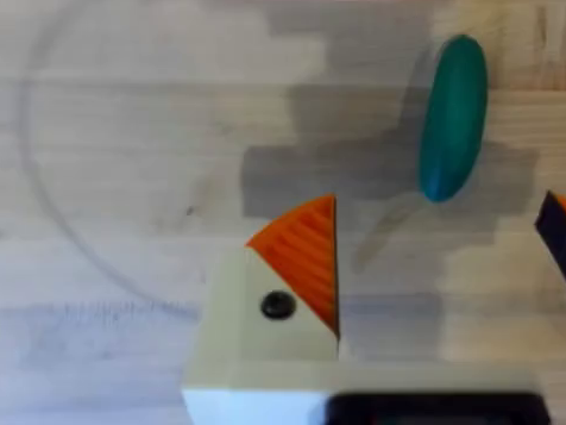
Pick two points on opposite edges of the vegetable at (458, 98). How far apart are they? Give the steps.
Actual size: about 9.1 cm
Endpoints: (438, 201), (471, 37)
Apparent size = sqrt((471 - 438)^2 + (201 - 37)^2) = 167 px
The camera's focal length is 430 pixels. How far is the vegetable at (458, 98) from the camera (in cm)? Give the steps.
Depth = focal length * actual size / apparent size = 430 * 9.1 / 167 = 23.4 cm
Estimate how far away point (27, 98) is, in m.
0.241
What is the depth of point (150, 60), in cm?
24.2
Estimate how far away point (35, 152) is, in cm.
24.8
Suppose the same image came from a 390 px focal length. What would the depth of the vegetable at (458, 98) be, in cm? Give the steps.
Depth = focal length * actual size / apparent size = 390 * 9.1 / 167 = 21.3 cm
